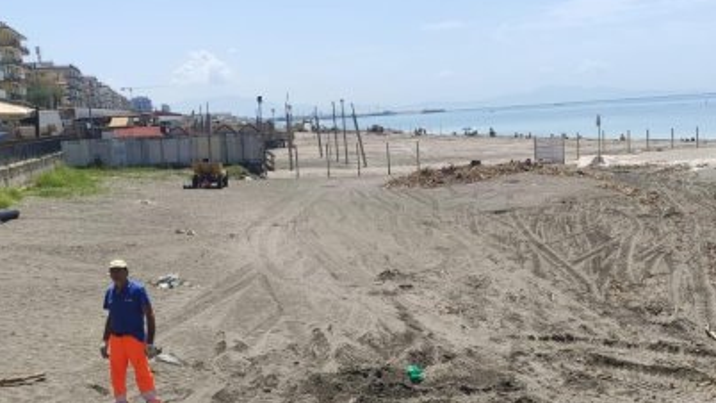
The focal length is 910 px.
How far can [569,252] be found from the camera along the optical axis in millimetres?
19313

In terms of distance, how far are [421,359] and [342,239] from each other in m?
10.9

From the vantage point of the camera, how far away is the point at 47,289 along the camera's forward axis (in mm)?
15562

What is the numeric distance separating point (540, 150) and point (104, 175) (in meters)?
22.7

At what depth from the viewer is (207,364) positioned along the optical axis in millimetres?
11186

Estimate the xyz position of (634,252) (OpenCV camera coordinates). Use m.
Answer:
(5.83, 1.06, 18.90)

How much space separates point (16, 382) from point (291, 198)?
22146mm

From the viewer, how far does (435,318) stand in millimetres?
13520

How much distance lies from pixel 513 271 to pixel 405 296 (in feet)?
10.2

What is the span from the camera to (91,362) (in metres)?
11.2

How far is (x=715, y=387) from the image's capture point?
1005 centimetres

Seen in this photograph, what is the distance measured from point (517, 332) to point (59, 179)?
2537 cm

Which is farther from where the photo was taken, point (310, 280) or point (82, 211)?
point (82, 211)

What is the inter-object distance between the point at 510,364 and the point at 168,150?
1470 inches

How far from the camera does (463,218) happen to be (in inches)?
999

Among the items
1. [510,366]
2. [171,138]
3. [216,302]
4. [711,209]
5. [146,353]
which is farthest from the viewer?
[171,138]

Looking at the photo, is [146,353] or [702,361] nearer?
[146,353]

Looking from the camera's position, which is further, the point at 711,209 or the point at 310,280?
the point at 711,209

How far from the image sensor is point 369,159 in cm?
6109

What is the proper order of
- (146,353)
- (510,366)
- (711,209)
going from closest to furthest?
1. (146,353)
2. (510,366)
3. (711,209)

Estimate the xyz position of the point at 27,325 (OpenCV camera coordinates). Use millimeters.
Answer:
(-4636, 1748, 13016)

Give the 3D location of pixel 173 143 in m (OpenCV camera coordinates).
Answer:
(-9.16, -2.85, 46.28)

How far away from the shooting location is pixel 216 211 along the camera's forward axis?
28134 millimetres
